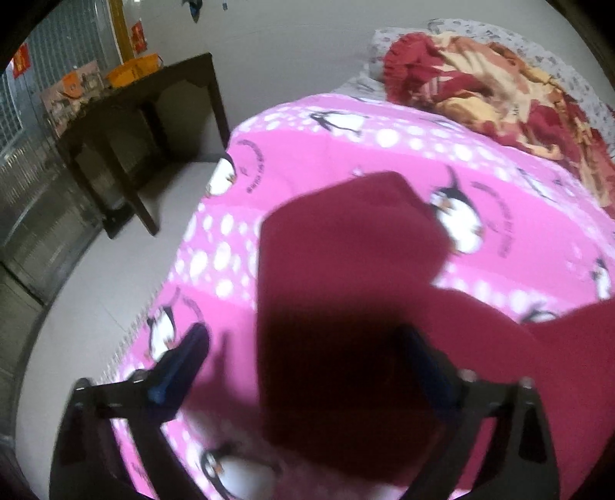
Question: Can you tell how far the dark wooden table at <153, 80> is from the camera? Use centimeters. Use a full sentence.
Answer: Measured from the camera, the dark wooden table at <153, 80> is 78.3 centimetres away.

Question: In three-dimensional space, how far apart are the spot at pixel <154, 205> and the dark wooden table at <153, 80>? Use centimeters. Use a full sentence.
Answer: A straight line from the spot at pixel <154, 205> to the dark wooden table at <153, 80> would be 83.0 centimetres long.

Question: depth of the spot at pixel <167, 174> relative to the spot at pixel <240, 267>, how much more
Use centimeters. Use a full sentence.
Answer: The spot at pixel <167, 174> is more remote from the camera than the spot at pixel <240, 267> by 142.8 centimetres.

